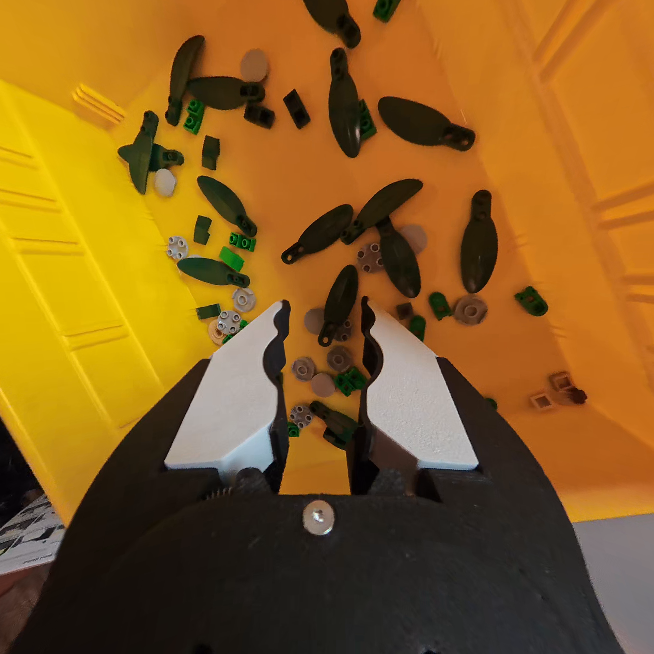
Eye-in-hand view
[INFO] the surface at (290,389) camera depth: 0.180 m
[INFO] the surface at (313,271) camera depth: 0.160 m
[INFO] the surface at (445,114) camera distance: 0.128 m
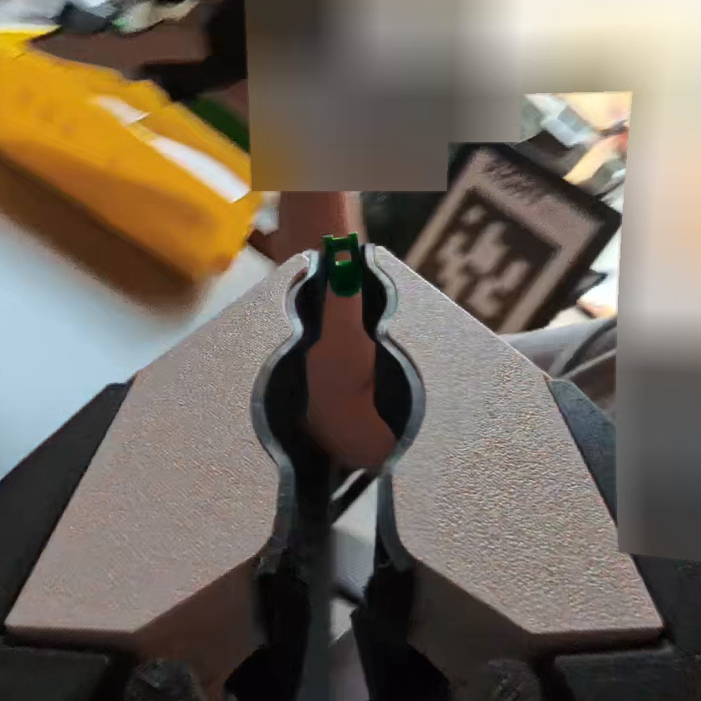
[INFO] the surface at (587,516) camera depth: 0.077 m
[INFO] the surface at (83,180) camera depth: 0.639 m
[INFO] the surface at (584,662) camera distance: 0.064 m
